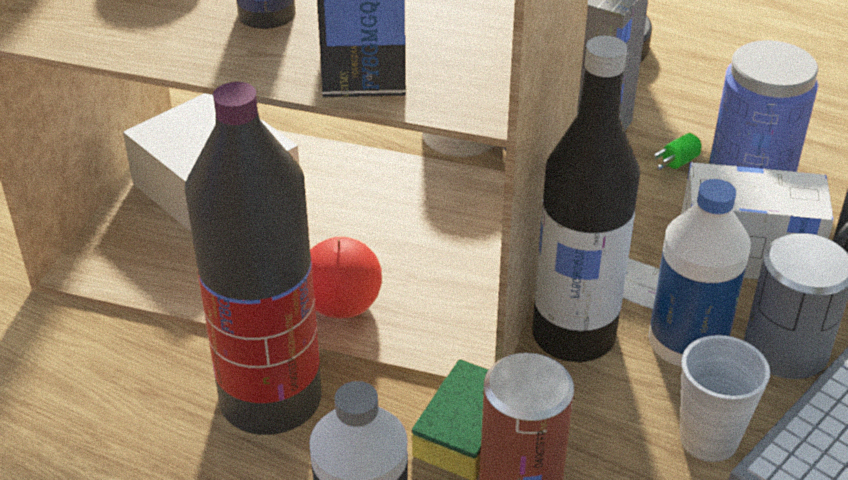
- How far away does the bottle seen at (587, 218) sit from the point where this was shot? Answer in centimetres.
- Approx. 98.8cm
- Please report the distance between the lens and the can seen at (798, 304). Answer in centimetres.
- Approx. 102.0cm
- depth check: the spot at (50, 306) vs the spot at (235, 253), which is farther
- The spot at (50, 306)
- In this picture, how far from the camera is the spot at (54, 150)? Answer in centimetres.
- Approx. 114.3cm
